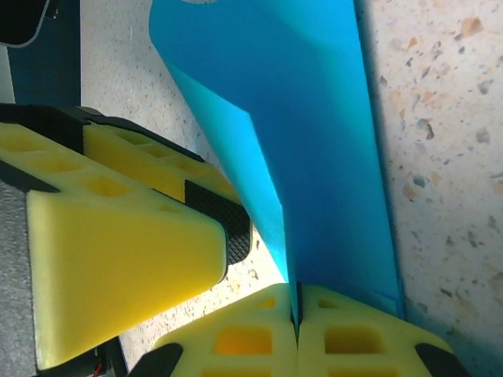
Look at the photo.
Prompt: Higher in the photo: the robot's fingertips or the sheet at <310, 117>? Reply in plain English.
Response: The sheet at <310, 117> is higher in the photo.

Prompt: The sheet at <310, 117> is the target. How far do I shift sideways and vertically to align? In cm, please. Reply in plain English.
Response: You'd go 0.3cm to the right and 4.1cm up.

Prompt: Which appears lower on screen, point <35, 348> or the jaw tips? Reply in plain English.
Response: Point <35, 348> is lower in the image.

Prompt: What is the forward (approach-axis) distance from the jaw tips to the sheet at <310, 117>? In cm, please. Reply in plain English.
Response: Close to 2.4cm.

